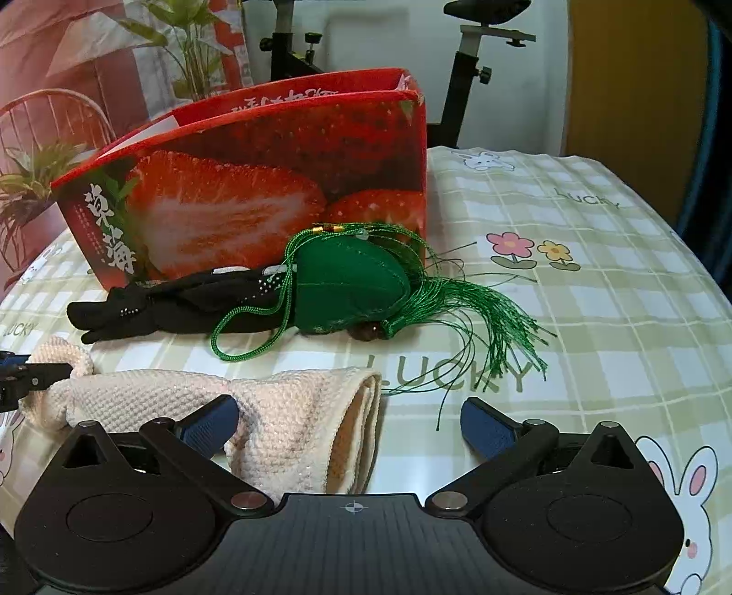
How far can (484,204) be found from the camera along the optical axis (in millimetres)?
309

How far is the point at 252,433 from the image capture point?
0.431 feet

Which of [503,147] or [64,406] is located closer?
[64,406]

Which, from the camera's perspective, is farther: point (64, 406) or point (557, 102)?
point (557, 102)

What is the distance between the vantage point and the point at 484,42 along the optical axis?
807 millimetres

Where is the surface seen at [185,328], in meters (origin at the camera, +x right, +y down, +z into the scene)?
(-0.114, 0.005, 0.218)

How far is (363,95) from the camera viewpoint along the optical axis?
14.9 centimetres

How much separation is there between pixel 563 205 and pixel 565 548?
0.365 metres

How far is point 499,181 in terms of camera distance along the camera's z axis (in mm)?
348

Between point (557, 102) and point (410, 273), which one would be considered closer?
point (410, 273)

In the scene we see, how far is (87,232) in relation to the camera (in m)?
0.229

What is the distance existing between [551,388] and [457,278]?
0.104 metres

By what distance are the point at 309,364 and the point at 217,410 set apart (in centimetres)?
8.9

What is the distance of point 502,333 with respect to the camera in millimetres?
190

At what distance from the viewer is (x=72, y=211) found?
0.213m

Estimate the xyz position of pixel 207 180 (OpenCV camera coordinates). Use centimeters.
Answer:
(-9.1, -8.9, 19.1)

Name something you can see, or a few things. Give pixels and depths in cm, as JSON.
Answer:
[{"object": "exercise bike", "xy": [462, 69], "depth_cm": 70.8}, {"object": "green tasselled sachet", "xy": [348, 284], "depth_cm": 18.1}, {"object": "potted plant", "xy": [192, 46], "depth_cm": 61.6}]

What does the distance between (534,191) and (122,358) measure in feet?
1.426
